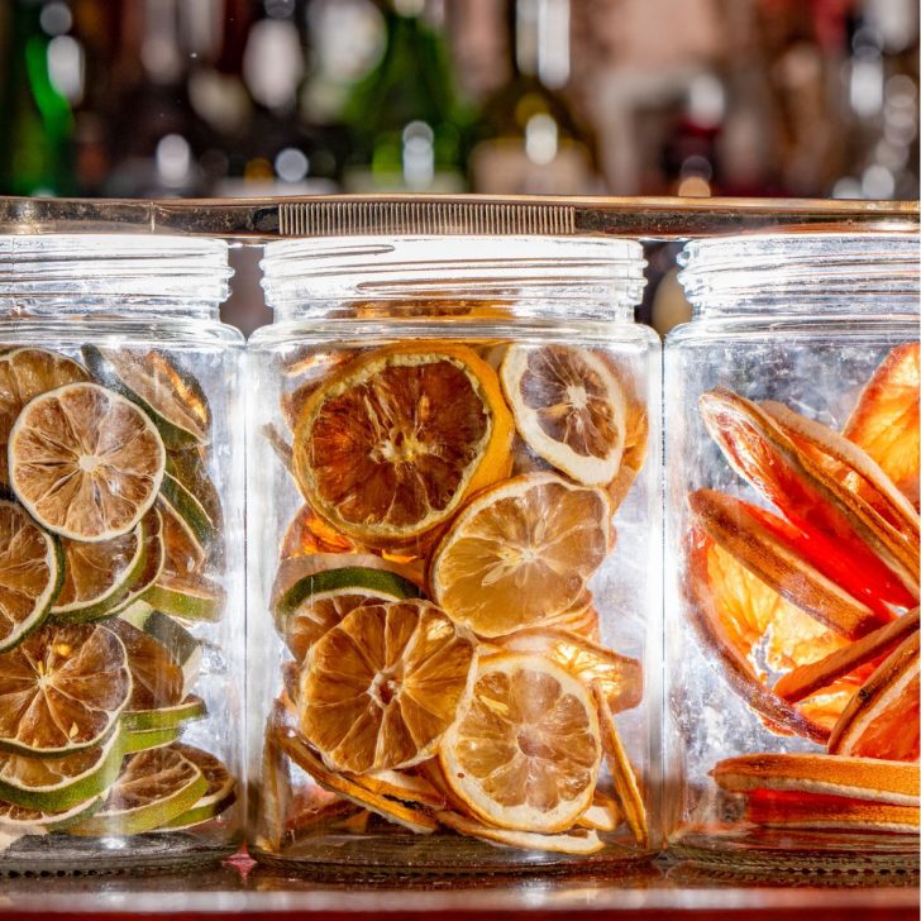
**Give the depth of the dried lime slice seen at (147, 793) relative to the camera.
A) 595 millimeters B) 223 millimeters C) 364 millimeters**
A

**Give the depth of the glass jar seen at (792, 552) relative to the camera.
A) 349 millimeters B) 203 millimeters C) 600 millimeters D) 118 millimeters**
C

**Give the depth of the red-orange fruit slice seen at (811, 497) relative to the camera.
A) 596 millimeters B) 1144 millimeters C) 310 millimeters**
A

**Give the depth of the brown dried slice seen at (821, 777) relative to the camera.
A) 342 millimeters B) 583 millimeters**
B

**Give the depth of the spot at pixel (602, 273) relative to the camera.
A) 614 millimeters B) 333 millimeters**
A

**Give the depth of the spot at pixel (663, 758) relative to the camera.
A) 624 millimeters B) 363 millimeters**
A

